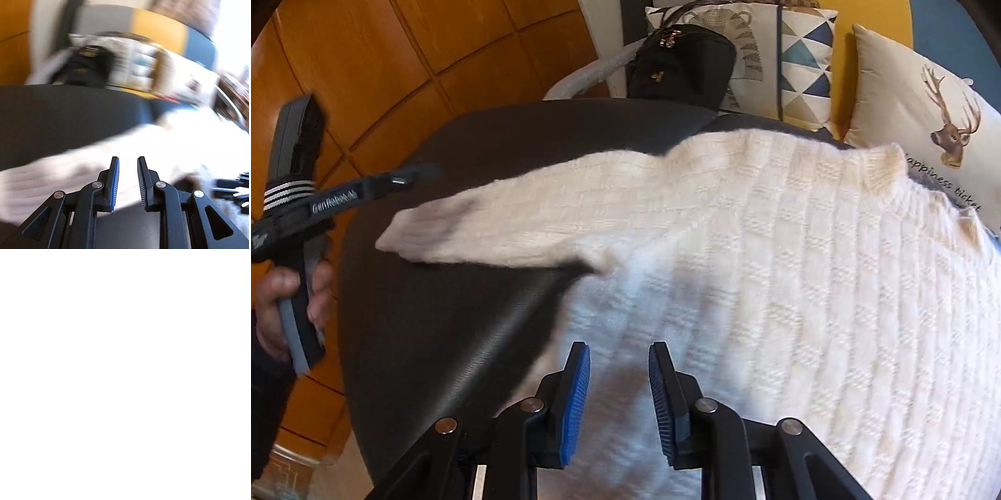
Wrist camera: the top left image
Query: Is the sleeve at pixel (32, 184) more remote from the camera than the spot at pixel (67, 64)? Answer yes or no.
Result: No
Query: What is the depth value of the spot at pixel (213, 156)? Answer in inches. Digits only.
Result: 9.6
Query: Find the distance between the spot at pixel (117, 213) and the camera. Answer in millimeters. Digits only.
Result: 143
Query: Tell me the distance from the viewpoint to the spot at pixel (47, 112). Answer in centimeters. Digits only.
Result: 26.0
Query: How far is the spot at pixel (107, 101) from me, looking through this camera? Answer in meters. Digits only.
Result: 0.325
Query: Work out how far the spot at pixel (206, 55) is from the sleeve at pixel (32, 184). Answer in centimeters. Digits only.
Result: 121.3
